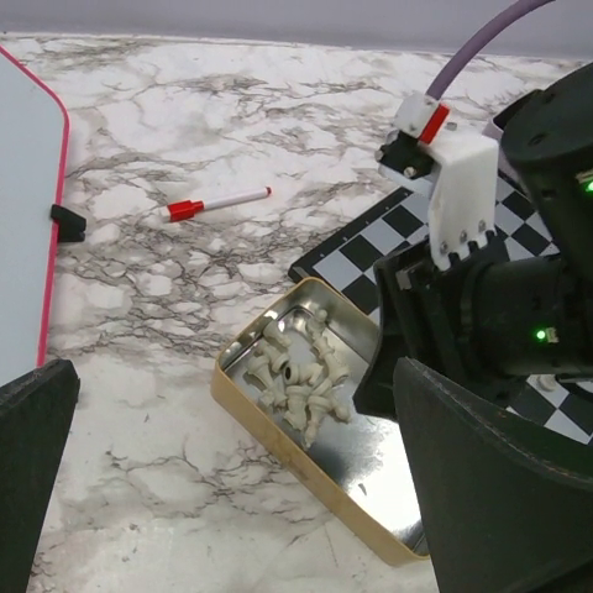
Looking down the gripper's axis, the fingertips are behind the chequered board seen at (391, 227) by 30 cm.
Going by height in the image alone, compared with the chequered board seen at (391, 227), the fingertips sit lower.
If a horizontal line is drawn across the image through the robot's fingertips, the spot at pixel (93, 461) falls below it.
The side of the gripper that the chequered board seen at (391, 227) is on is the right.
